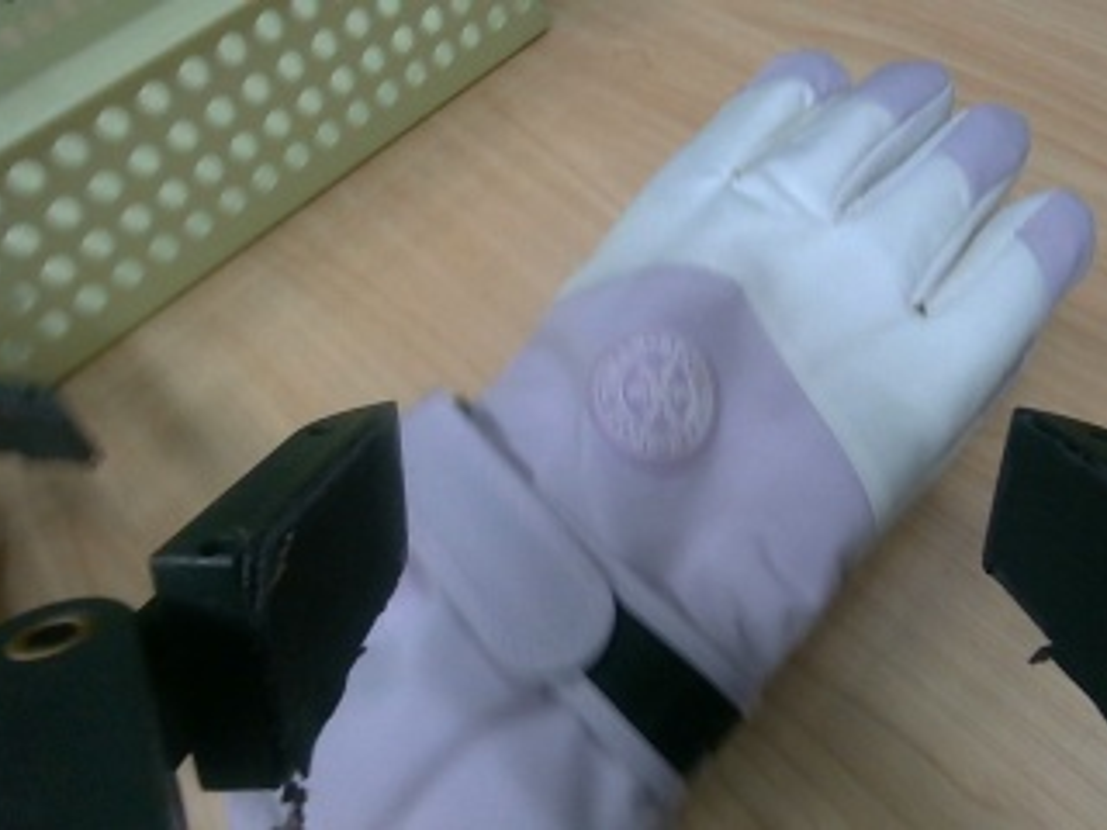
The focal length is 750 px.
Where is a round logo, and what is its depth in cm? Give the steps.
Position in the image: (652, 375)
Edge pixels: (653, 333), (653, 461)
Apparent span = 461 - 333 = 128 px
Actual span ~ 2.8 cm
Depth = focal length * actual span / apparent span = 750 * 2.8 / 128 = 16.4 cm
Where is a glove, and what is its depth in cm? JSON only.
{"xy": [748, 389], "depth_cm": 16.5}
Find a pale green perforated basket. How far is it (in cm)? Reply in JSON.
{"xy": [119, 129], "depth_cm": 23.6}
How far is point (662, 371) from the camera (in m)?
0.162
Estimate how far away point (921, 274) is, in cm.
17.1
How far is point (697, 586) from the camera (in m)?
0.155
